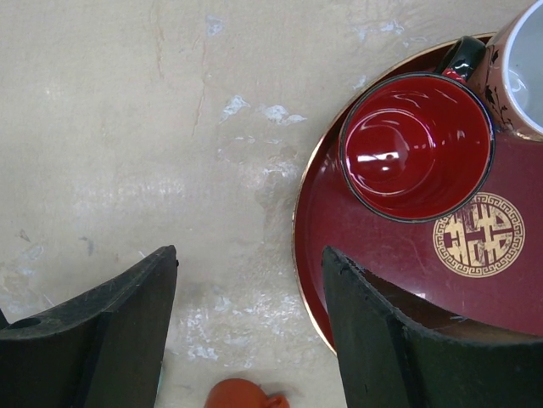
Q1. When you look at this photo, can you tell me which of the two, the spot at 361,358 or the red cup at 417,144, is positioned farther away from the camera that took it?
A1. the red cup at 417,144

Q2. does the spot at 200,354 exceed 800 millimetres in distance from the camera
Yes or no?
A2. no

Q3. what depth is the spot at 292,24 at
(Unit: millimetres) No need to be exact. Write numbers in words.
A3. three hundred eight millimetres

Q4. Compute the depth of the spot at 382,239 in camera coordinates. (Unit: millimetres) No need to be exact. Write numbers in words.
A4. three hundred sixteen millimetres

